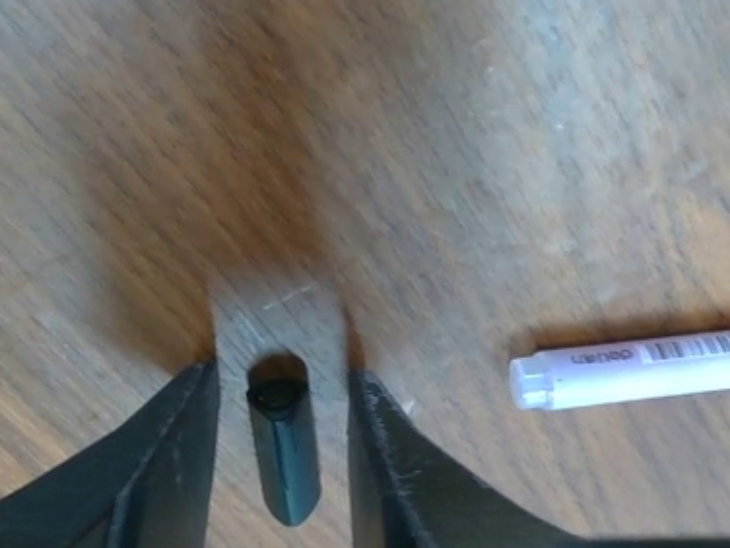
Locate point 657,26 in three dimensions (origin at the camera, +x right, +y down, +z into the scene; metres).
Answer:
(0.045, -0.038, 0.119)

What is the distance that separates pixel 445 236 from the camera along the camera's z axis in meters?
0.135

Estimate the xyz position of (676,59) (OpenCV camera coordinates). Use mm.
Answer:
(49, -34, 122)

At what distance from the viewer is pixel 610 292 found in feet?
0.474

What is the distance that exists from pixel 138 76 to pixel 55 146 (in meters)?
0.019

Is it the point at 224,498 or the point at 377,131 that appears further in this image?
the point at 224,498

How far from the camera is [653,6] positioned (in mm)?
118

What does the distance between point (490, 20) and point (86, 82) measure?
0.207 feet

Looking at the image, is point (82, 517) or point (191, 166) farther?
point (191, 166)

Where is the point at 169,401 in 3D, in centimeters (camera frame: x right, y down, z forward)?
(-3.1, 2.0, 12.0)

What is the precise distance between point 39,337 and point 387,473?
0.259 ft

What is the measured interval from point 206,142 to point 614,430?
0.104 m

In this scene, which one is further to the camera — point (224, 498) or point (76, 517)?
point (224, 498)

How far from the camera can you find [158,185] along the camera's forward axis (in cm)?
12.5

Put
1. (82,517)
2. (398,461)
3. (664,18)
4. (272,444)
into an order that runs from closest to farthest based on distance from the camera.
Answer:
(82,517) → (398,461) → (664,18) → (272,444)

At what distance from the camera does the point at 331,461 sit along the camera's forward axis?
0.161 metres

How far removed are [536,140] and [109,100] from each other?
2.75 inches

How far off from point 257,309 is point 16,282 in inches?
1.71

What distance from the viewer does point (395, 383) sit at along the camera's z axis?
15.2cm

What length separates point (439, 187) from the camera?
0.130 metres

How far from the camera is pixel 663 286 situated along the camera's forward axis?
145 mm

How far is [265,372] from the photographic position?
0.483 feet

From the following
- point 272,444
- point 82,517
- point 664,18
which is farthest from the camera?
point 272,444
